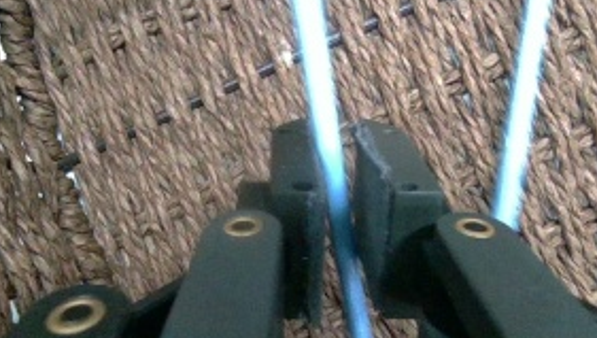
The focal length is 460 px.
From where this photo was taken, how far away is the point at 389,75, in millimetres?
136
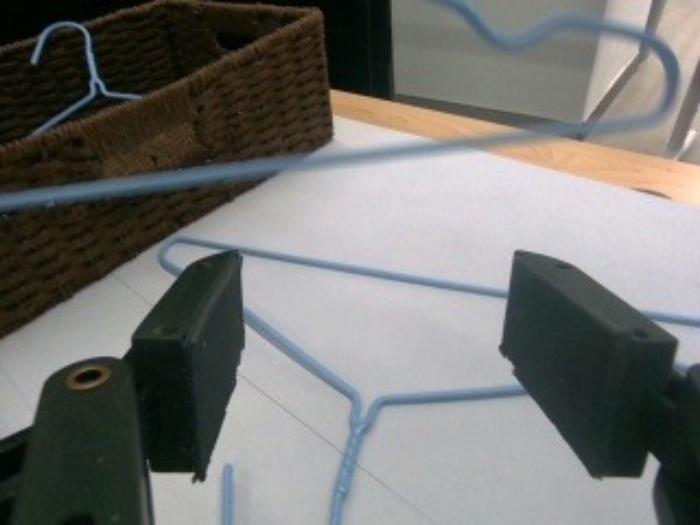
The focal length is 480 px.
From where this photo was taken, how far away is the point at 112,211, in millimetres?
341
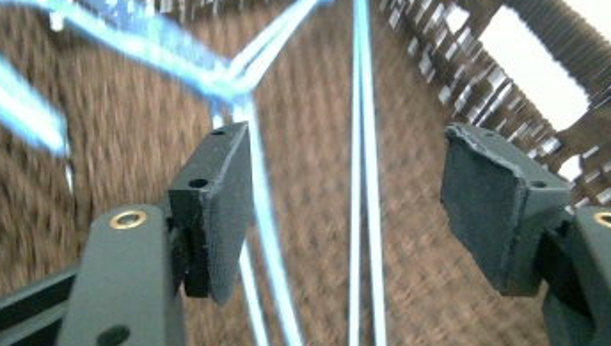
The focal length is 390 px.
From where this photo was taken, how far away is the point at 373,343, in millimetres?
198
